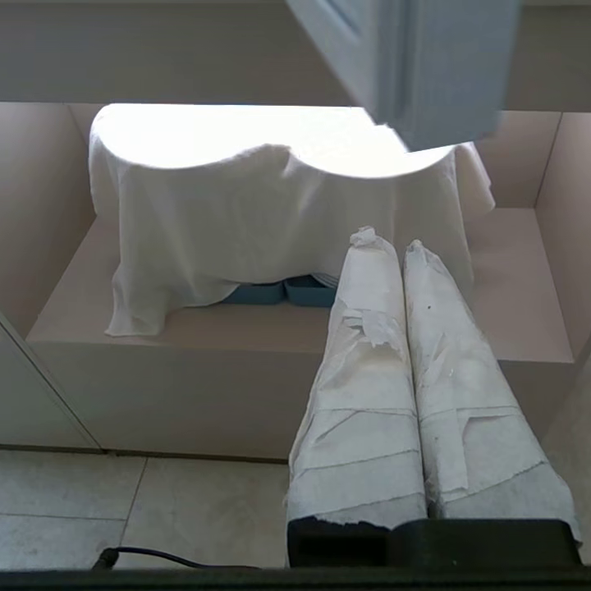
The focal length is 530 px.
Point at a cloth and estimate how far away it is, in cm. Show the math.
Pixel: (236, 187)
Edge pixels: (114, 221), (488, 180)
Span in pixels = sqrt((488 - 114)^2 + (221 - 180)^2) = 376 px
True span: about 51.8 cm
Depth = focal length * true span / span in pixels = 530 * 51.8 / 376 = 73.0 cm
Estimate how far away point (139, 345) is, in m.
0.79
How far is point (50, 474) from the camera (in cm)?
107.3
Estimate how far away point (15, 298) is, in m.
0.77
